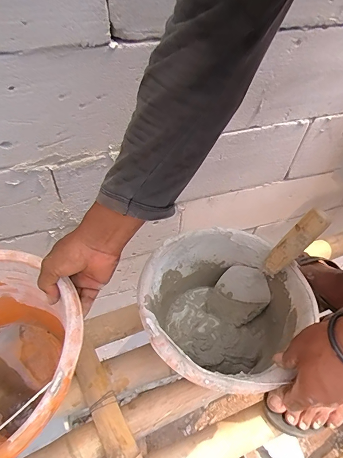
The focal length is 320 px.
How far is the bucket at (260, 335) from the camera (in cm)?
50.5
